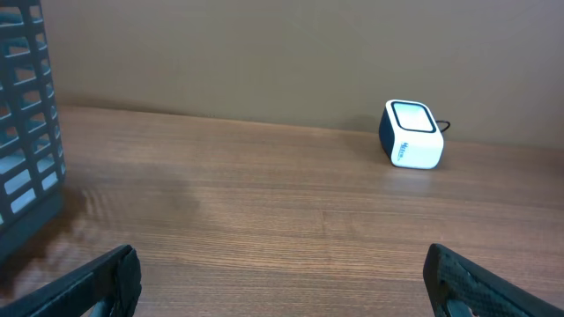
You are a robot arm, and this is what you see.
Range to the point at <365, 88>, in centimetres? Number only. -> 61
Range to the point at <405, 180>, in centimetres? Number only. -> 48
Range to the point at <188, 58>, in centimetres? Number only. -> 57
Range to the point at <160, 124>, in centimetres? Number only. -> 57
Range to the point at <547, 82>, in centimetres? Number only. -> 60
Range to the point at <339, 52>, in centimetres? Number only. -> 57
